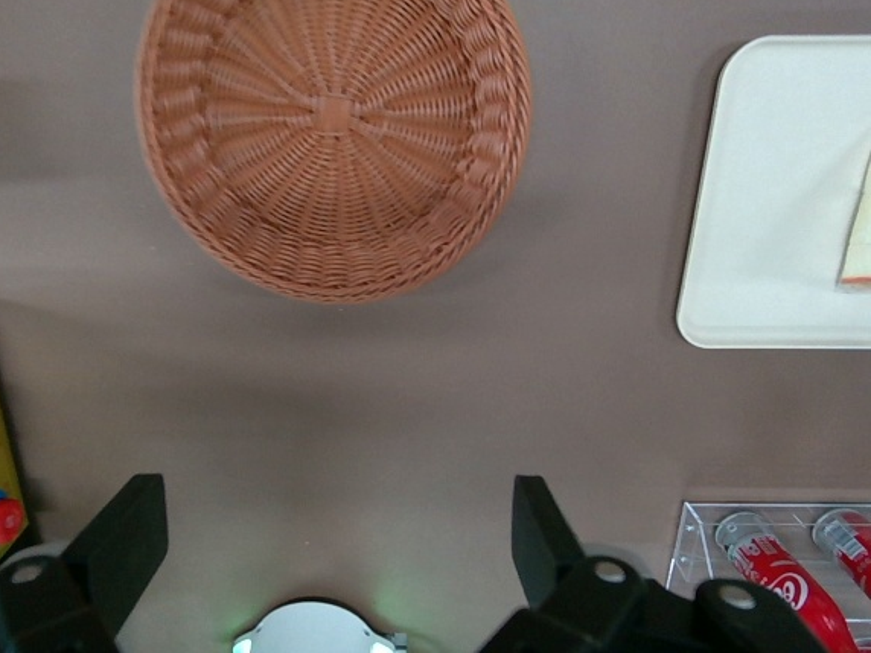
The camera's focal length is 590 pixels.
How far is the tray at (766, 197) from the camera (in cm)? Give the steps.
True span ≈ 27.4 cm
Opposite edges: (773, 35), (773, 347)
Apparent span = 347 - 35 = 312 px
Depth = focal length * true span / apparent span = 590 * 27.4 / 312 = 51.8 cm
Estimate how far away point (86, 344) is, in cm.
56.8
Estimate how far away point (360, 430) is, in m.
0.594
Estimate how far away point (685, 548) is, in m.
0.632
